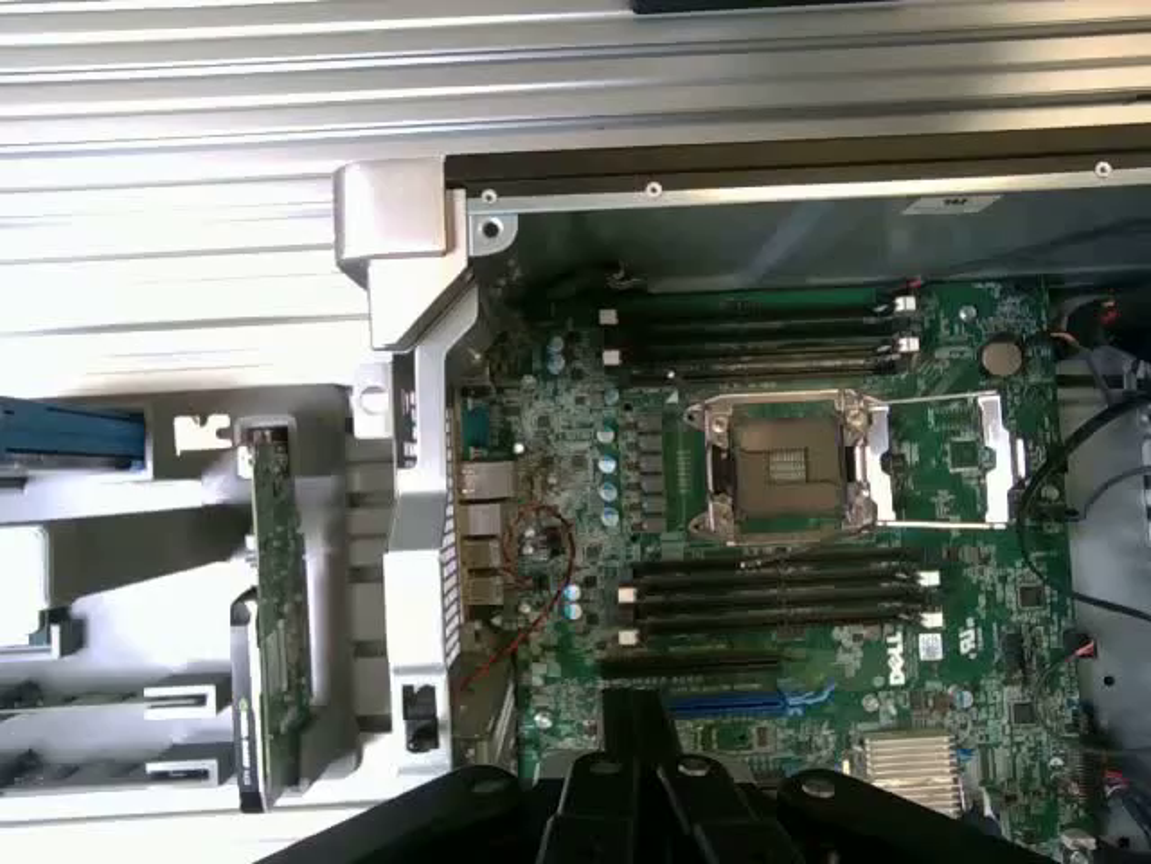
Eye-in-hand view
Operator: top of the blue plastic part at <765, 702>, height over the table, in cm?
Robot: 1.6 cm
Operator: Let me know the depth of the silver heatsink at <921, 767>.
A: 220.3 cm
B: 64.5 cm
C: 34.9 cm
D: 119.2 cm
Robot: C
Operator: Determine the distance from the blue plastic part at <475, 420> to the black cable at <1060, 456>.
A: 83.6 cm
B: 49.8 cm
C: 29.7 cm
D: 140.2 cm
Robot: C
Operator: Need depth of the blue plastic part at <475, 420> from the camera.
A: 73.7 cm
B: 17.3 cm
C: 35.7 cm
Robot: C
